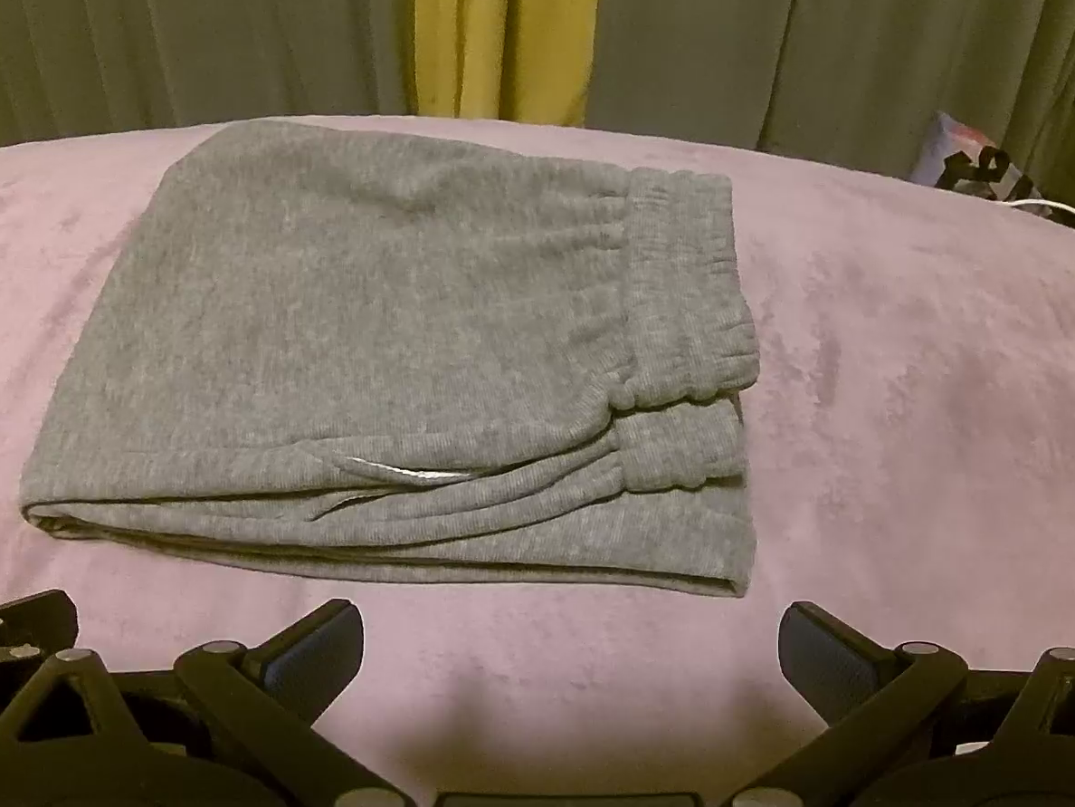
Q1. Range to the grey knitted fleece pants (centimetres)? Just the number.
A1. 28.6

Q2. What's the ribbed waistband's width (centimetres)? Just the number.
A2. 4.7

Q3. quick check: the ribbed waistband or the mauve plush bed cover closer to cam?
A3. ribbed waistband

